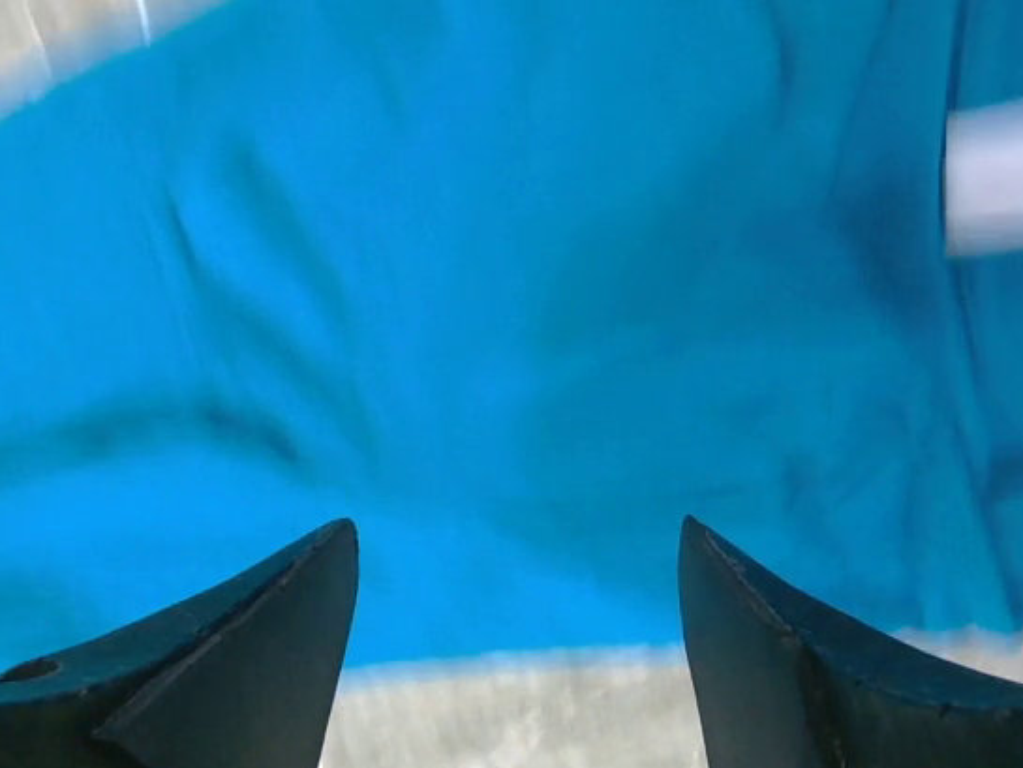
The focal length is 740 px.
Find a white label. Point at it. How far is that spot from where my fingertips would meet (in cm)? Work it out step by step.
Where the fingertips would meet: at (514, 538), depth ≈ 14.9 cm
White label: at (999, 179), depth ≈ 18.6 cm
Ahead = object depth − fingertip depth = 18.6 − 14.9 = 3.7 cm
Right of the fingertips ≈ 12.2 cm
Down from the fingertips ≈ -8.7 cm
Total distance = √(ahead² + right² + down²) = √(3.7² + 12.2² + (-8.7)²) = 15.4 cm
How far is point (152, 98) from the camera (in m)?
0.198
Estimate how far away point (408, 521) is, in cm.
23.8
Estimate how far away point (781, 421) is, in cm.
21.0
